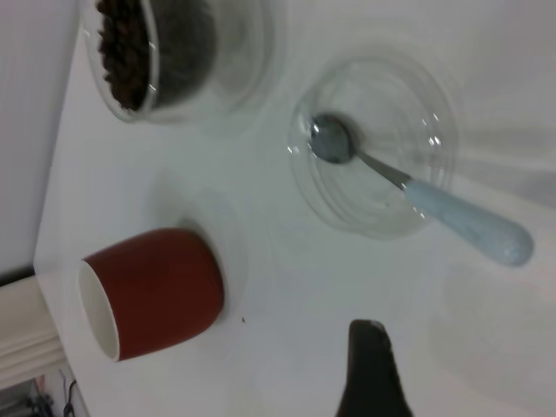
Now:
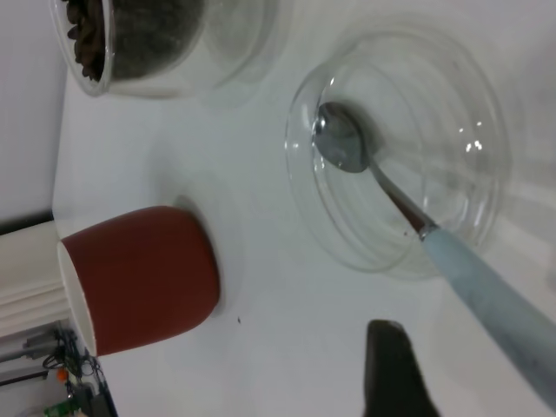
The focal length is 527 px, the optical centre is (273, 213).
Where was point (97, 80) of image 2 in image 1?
[135, 110]
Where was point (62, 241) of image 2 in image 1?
[86, 260]
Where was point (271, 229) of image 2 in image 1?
[273, 228]
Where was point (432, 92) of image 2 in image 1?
[398, 95]
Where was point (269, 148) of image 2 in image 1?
[269, 159]
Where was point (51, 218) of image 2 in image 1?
[33, 273]
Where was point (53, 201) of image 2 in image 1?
[34, 256]
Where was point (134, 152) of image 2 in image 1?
[133, 189]
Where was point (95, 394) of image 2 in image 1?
out of view
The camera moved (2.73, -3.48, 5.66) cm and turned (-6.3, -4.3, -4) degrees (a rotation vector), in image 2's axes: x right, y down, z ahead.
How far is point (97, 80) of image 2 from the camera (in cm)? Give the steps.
Match in image 1: (135, 110)
Lens distortion: small
Corrected for the turn = (135, 110) rotated by (6.3, 4.3, 4) degrees = (183, 42)
Disparity in x = 183 - 97 = 86 px
Pixels from centre = 183 - 273 = -90 px
Depth = (focal length * move right - pixels from centre * move ahead) / disparity = (527 * 2.73 - (-90) * 5.66) / 86 = (1438.71 - (-509.4)) / 86 = 1948.11 / 86 = 22.7 cm
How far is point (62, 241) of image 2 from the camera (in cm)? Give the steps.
Match in image 1: (86, 260)
Lens distortion: small
Corrected for the turn = (86, 260) rotated by (6.3, 4.3, 4) degrees = (129, 190)
Disparity in x = 129 - 62 = 67 px
Pixels from centre = 129 - 273 = -144 px
Depth = (focal length * move right - pixels from centre * move ahead) / disparity = (527 * 2.73 - (-144) * 5.66) / 67 = (1438.71 - (-815.04)) / 67 = 2253.75 / 67 = 33.6 cm
